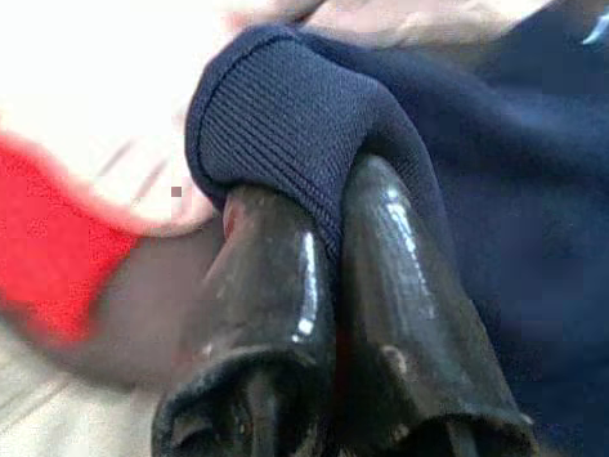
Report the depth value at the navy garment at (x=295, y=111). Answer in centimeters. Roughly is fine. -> around 7 centimeters
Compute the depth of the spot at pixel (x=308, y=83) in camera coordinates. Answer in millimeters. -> around 77 millimeters
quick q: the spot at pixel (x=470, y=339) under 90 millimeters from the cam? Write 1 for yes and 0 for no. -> 1
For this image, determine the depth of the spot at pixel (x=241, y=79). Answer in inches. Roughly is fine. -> around 3 inches
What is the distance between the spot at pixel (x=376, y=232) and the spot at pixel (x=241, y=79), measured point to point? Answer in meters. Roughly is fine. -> around 0.03 meters
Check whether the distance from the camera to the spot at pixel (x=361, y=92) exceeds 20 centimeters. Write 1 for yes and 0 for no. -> 0
